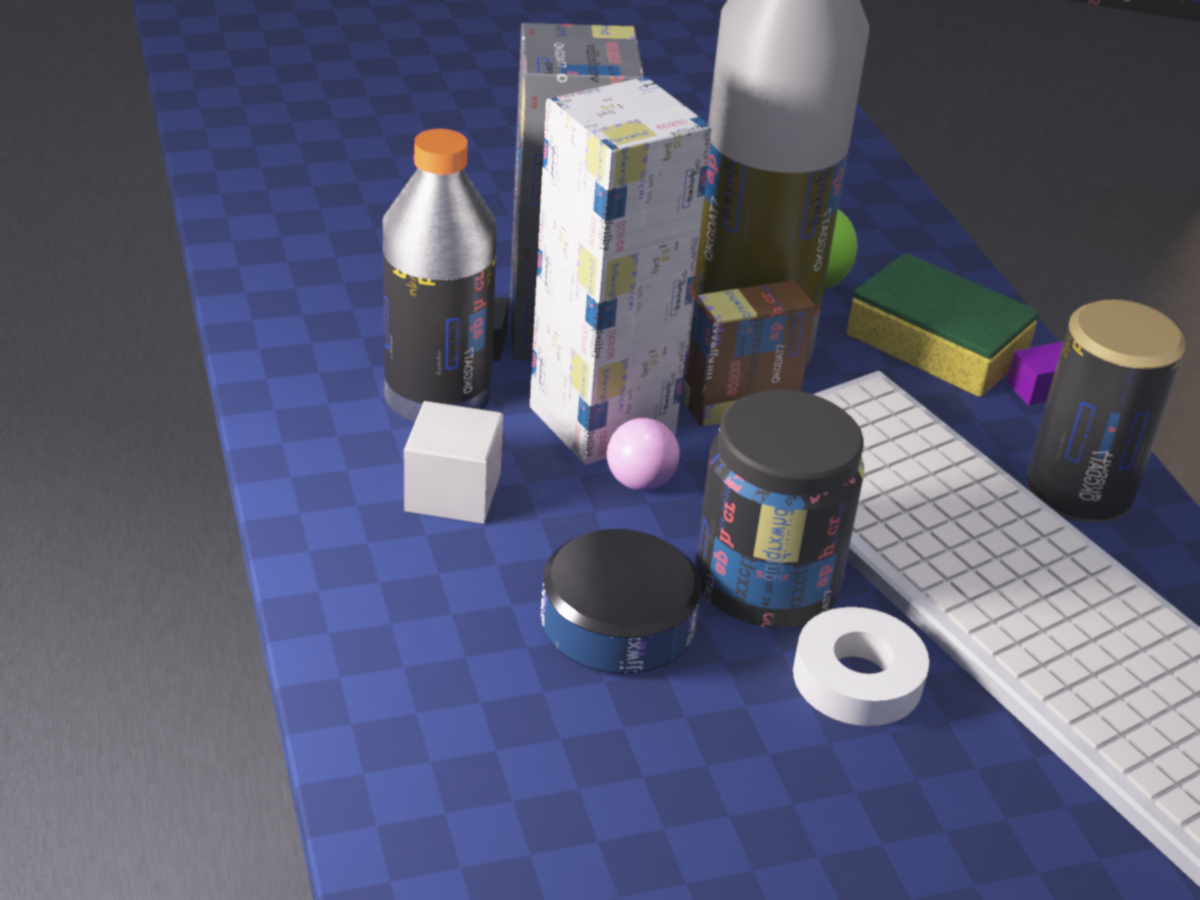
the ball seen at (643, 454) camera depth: 102.0 cm
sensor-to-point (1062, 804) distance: 87.7 cm
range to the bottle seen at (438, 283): 102.1 cm
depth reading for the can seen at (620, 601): 92.0 cm
